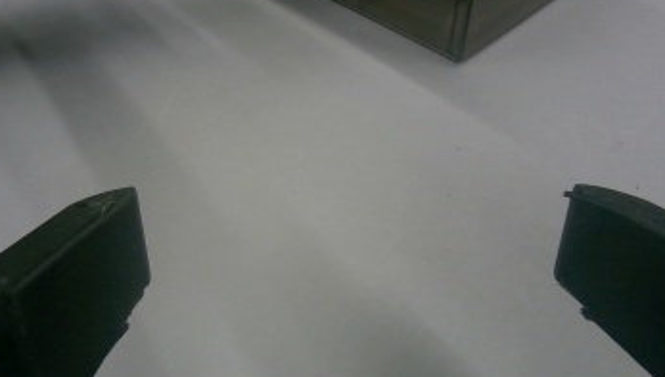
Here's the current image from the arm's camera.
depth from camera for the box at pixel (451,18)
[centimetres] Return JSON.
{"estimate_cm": 22.0}

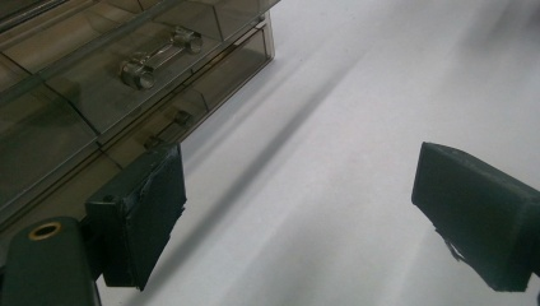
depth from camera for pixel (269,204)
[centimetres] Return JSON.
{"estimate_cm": 16.0}

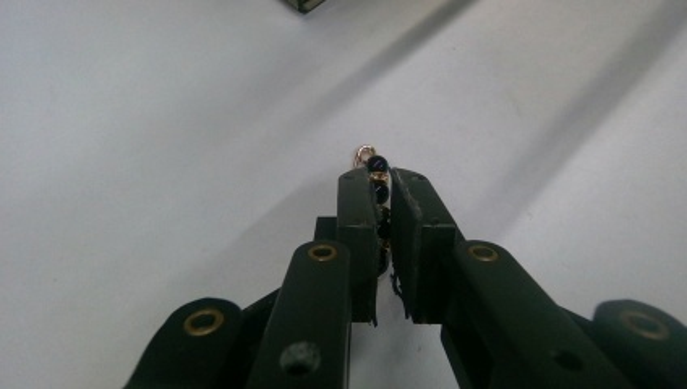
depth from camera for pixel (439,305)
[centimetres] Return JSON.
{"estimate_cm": 7.9}

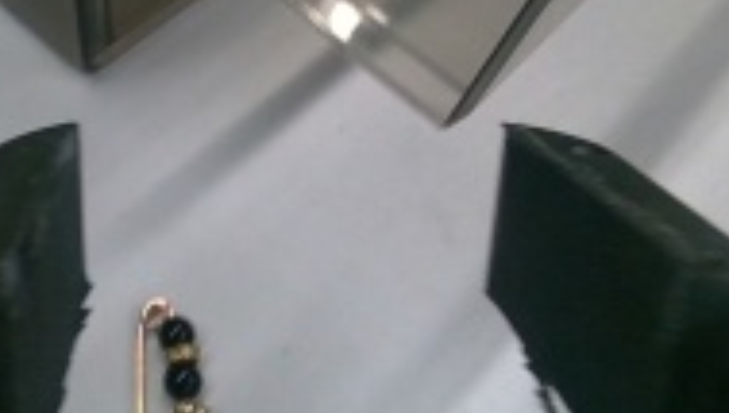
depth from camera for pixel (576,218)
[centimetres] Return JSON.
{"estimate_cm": 9.0}

